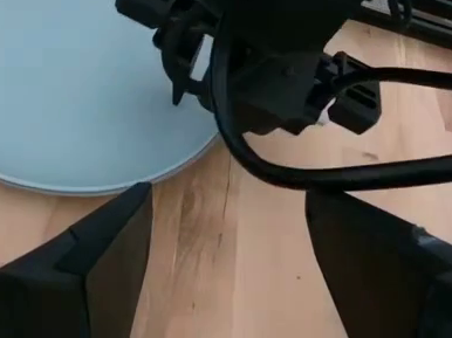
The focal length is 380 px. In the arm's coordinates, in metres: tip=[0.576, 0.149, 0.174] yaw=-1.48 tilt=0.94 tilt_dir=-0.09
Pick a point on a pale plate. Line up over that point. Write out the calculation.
Pale plate: pixel (18, 56)
Spot straight below the gripper: (150, 290)
Error right in the image ≈ -0.116 m
Error up in the image ≈ 0.165 m
Image right, in the arm's axes = (cos(yaw), sin(yaw)) = (cos(-1.48), sin(-1.48)) = (0.091, -0.996)
Image up, in the arm's axes = (-sin(yaw), cos(yaw)) = (0.996, 0.091)
Move = error right × image right + error up × image up = -0.116 × (0.091, -0.996) + 0.165 × (0.996, 0.091) = (0.154, 0.131) m
New position = tip + move = (0.576, 0.149) + (0.154, 0.131) = (0.730, 0.280) m
Length of the move = √(0.154² + 0.131²) = 0.202 m
Lined up before the move (within 0.02 m)? 0.202 ≥ 0.02, so no
